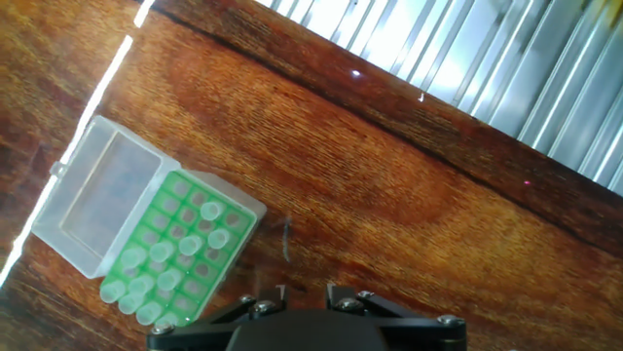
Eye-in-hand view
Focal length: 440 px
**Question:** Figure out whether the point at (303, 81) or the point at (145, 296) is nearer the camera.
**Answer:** The point at (145, 296)

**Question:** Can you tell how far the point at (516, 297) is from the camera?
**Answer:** Around 20.1 inches

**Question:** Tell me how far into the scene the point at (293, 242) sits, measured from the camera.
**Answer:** Around 20.3 inches

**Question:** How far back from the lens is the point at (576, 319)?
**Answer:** Around 20.0 inches

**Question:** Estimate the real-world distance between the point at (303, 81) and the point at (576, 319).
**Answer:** Around 16.5 inches

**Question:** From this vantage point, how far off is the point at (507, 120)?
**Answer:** Around 20.2 inches

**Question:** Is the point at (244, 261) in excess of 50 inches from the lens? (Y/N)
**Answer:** N

